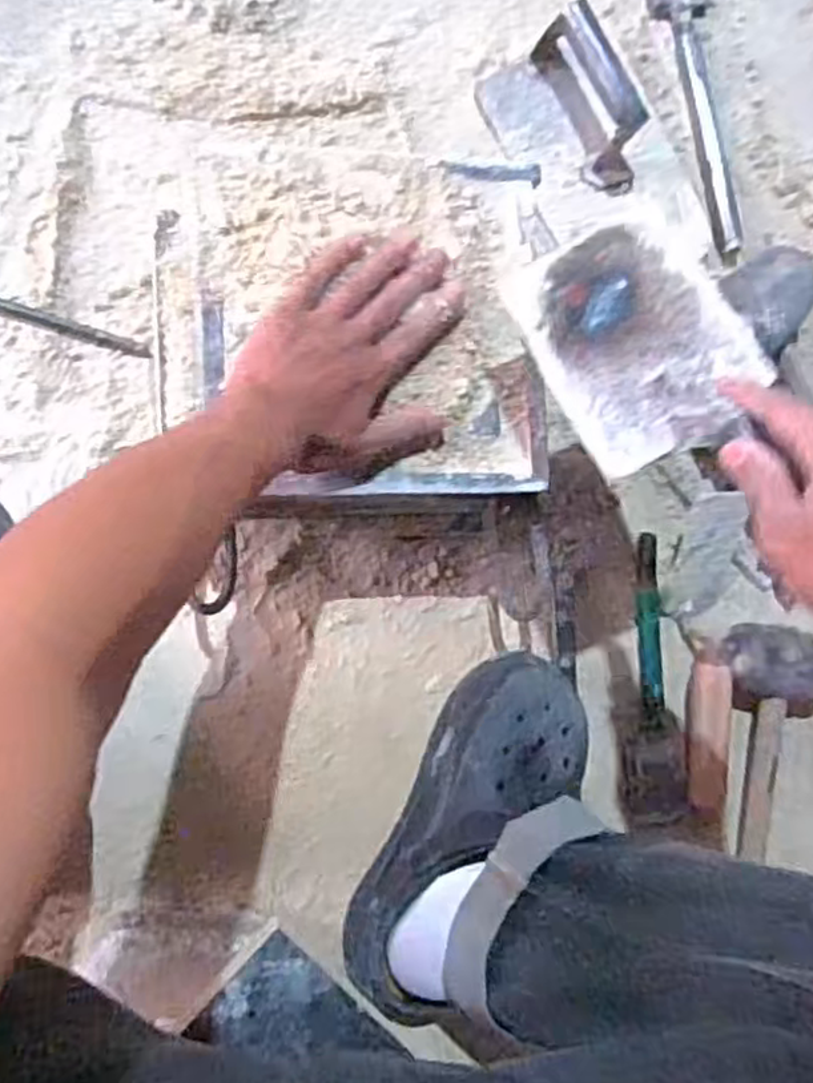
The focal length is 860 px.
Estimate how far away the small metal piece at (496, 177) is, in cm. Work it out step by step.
Edge pixels: (441, 172), (542, 176)
Real span: about 6.8 cm
Span in the image = sqrt((542 - 441)^2 + (176 - 172)^2) = 101 px
Depth = focal length * real span / span in the image = 860 * 6.8 / 101 = 57.9 cm
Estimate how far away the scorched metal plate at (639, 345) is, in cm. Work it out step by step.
Edge pixels: (585, 233), (713, 449)
Real span: about 14.6 cm
Span in the image = sqrt((713 - 585)^2 + (449 - 233)^2) = 251 px
Depth = focal length * real span / span in the image = 860 * 14.6 / 251 = 50.0 cm
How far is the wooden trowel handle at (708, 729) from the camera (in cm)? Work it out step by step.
Edge pixels: (708, 660), (708, 818)
Real span: about 13.3 cm
Span in the image = 818 - 660 = 158 px
Depth = focal length * real span / span in the image = 860 * 13.3 / 158 = 72.4 cm
